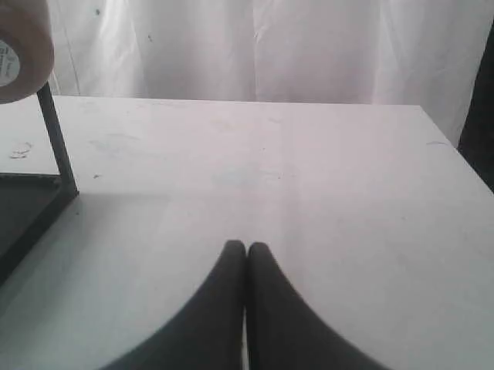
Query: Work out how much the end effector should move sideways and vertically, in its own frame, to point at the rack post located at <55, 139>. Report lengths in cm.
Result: 20.4 cm left, 4.4 cm down.
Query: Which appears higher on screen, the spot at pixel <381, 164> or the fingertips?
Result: The spot at pixel <381, 164>.
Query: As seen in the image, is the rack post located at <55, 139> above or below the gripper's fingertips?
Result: Above.
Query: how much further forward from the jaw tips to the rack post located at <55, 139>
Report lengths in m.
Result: Approx. 0.305 m.
